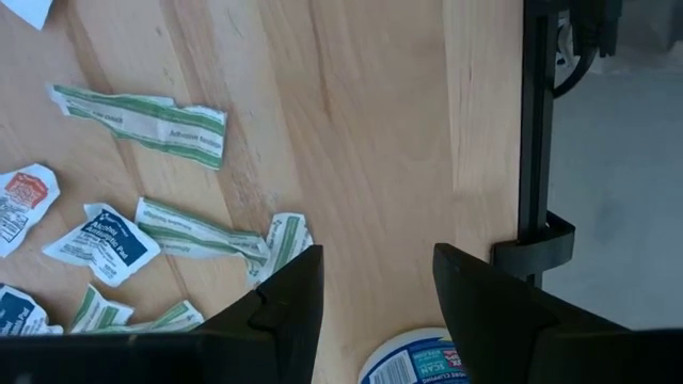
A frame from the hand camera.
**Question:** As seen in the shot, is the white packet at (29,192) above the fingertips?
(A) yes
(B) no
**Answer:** A

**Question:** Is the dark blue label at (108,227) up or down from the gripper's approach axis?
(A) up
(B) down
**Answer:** B

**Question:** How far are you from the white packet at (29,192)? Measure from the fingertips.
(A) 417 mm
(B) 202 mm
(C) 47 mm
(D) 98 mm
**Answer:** B

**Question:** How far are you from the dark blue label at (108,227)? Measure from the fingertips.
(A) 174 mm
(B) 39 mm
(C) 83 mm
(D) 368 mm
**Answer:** A

